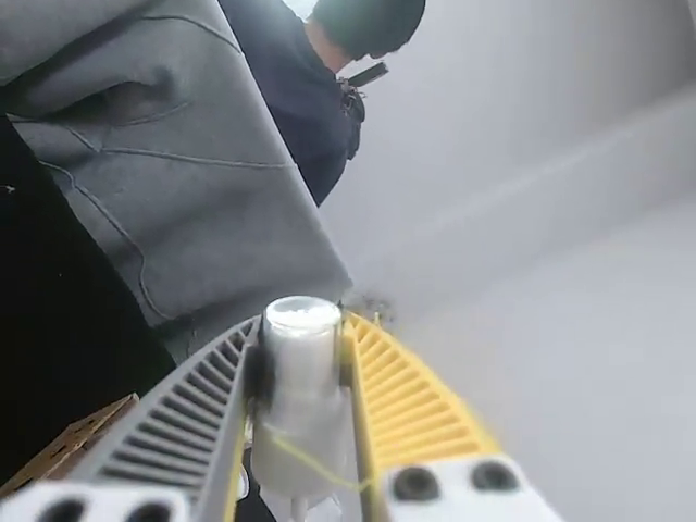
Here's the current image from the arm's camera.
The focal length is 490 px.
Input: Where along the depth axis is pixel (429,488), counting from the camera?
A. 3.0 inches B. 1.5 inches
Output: A
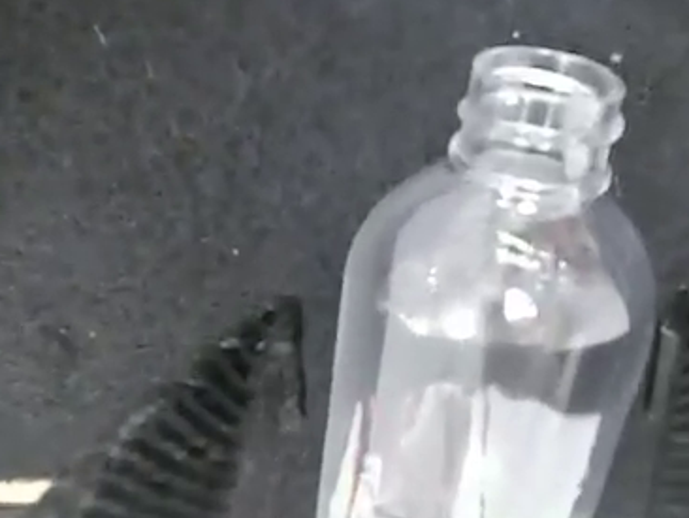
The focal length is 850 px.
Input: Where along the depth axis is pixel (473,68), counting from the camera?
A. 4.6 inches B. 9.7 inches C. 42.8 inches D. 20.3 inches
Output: A
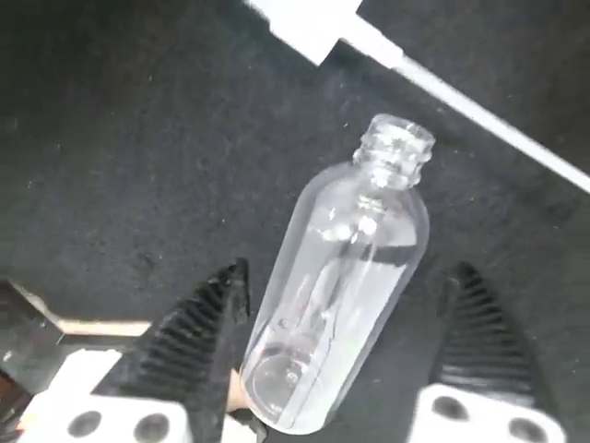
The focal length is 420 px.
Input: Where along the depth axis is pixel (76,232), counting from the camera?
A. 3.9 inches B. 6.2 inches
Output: B
